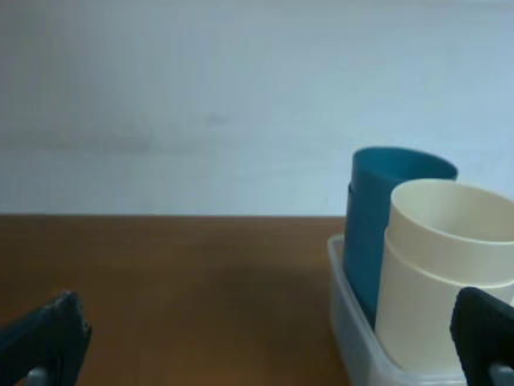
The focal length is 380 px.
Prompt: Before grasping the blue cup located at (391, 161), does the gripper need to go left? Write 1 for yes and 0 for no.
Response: 0

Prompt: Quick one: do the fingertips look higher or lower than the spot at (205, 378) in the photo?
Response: Higher.

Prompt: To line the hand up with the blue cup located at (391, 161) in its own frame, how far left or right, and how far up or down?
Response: 11.9 centimeters to the right, 8.4 centimeters down.

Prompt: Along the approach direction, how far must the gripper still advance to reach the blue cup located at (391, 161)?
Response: 27.8 centimeters.

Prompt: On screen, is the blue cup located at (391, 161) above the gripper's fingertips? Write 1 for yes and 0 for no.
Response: 1.

